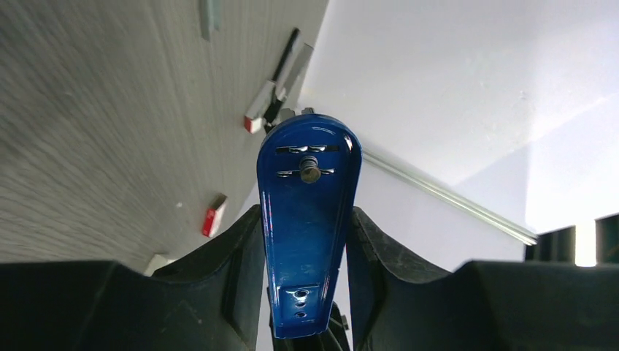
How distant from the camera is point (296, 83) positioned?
0.742 m

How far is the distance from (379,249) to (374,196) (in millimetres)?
940

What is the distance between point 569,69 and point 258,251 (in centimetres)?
73.4

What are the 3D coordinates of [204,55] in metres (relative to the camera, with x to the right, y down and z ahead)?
(-0.077, -0.090, 0.231)

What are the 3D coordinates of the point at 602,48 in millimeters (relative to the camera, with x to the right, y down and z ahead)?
(507, -222, 540)

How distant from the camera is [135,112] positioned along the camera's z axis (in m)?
0.181

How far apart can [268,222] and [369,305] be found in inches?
2.35

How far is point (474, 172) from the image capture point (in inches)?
36.88

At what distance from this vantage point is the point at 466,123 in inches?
31.26

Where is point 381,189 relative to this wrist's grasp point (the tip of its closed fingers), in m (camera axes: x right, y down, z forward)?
(0.237, 0.022, 0.877)

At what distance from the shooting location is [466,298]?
0.037 meters

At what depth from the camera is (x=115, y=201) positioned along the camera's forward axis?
206 mm

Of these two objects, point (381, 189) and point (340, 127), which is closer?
point (340, 127)

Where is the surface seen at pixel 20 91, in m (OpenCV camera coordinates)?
(-0.101, -0.030, 0.110)

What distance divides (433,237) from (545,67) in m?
0.574

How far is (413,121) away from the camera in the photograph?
0.858 metres

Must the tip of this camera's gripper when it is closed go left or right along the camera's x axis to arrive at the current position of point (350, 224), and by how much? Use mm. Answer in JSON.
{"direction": "right", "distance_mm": 18}

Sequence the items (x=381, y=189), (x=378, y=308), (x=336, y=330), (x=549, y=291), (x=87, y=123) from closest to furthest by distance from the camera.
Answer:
1. (x=549, y=291)
2. (x=378, y=308)
3. (x=87, y=123)
4. (x=336, y=330)
5. (x=381, y=189)

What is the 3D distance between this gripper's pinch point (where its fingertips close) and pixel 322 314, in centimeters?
5.9

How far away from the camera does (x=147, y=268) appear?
0.329m

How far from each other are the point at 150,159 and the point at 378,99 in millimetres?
712

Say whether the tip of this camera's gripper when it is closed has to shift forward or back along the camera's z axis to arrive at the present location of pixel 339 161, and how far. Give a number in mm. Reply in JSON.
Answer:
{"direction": "back", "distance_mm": 36}

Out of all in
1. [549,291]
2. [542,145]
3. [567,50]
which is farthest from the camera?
[542,145]

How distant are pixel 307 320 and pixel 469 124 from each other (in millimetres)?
773

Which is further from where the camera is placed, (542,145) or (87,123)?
(542,145)

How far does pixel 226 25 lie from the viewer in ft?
0.791

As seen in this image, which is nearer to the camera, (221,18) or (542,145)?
(221,18)
